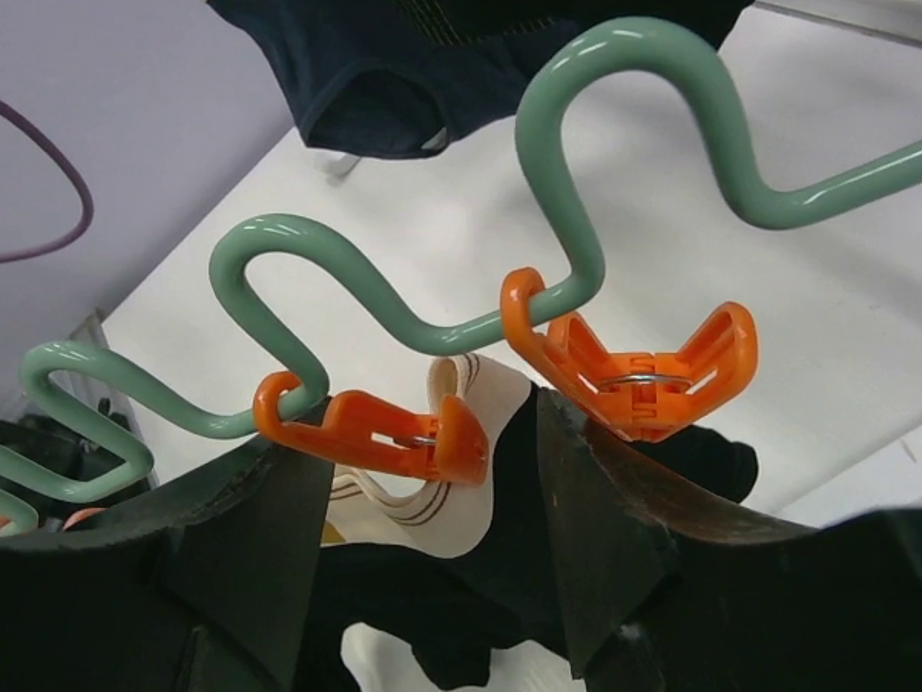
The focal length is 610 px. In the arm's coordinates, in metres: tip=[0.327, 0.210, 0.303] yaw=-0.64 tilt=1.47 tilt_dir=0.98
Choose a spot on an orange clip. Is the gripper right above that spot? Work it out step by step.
Orange clip: pixel (445, 445)
Where the gripper would land: (645, 591)
Offset right in the picture ~ 0.006 m (measured parallel to the ground, though from here the point appears left of the landing spot)
Offset up in the picture ~ -0.015 m (measured parallel to the ground, though from here the point appears above the landing spot)
Picture right, in the arm's axes = (cos(yaw), sin(yaw)) = (cos(-0.64), sin(-0.64)) = (0.802, -0.597)
Picture up, in the arm's axes = (-sin(yaw), cos(yaw)) = (0.597, 0.802)
Move = offset right * picture right + offset up * picture up = 0.006 * (0.802, -0.597) + (-0.015) * (0.597, 0.802) = (-0.004, -0.016) m
New position = tip + move = (0.327, 0.210) + (-0.004, -0.016) = (0.323, 0.194) m
Distance to move = sqrt((-0.004)**2 + (-0.016)**2) = 0.016 m
Lined up (within 0.02 m)? 0.016 < 0.02, so yes
